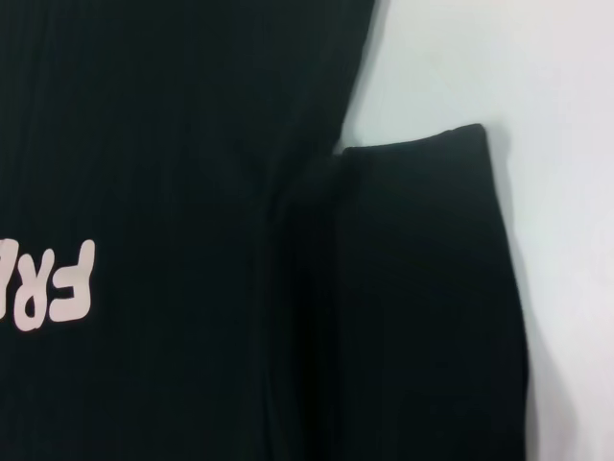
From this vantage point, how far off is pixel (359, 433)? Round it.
23 cm or so.

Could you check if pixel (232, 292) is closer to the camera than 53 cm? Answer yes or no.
yes

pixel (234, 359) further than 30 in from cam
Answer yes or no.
no

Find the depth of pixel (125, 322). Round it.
Looks like 31 cm.

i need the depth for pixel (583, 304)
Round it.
Roughly 20 cm.

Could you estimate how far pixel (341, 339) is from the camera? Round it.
24 cm.

